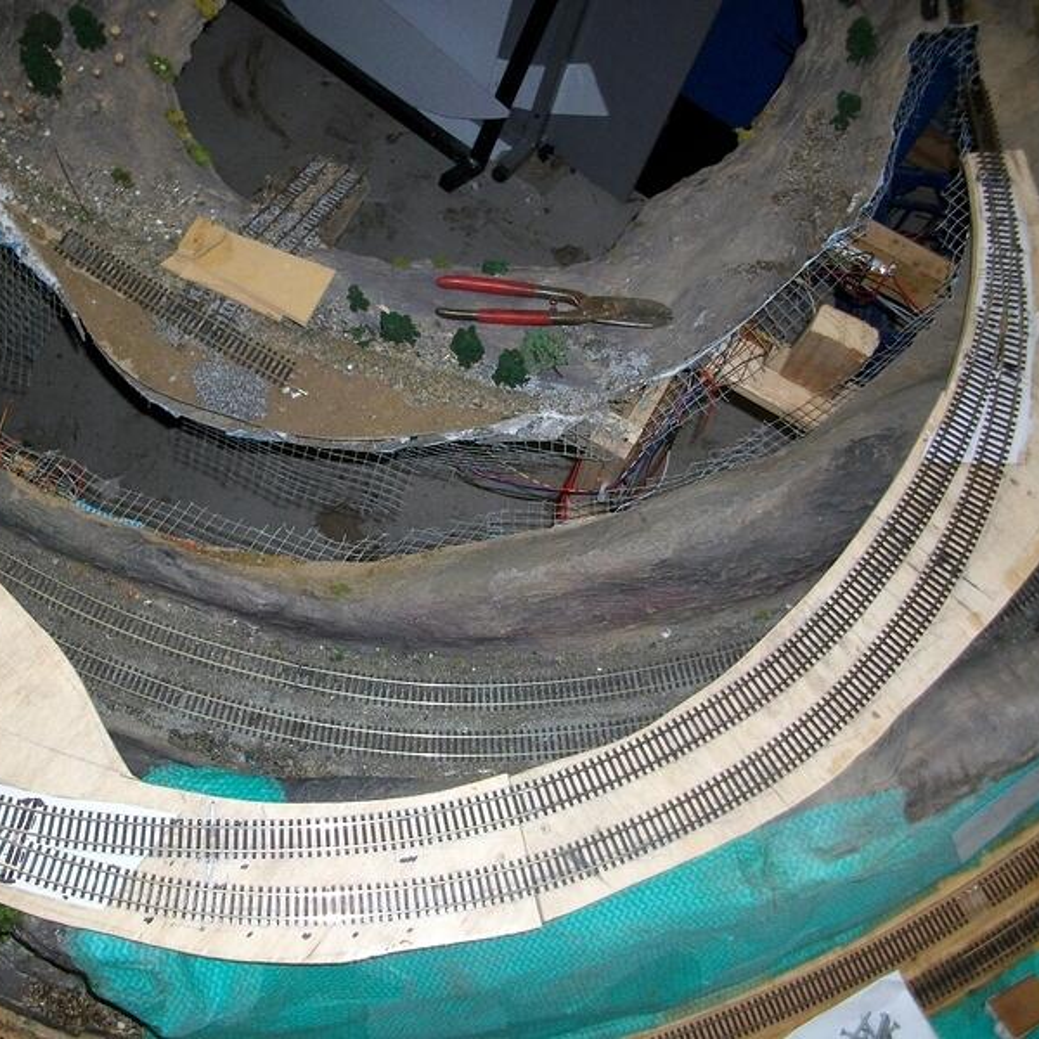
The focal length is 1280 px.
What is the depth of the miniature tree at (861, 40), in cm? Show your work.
Endpoints: (861, 16), (861, 64)
True span ≈ 5.4 cm
Span in pixels = 64 - 16 = 48 px
Depth = focal length * true span / span in pixels = 1280 * 5.4 / 48 = 144.0 cm
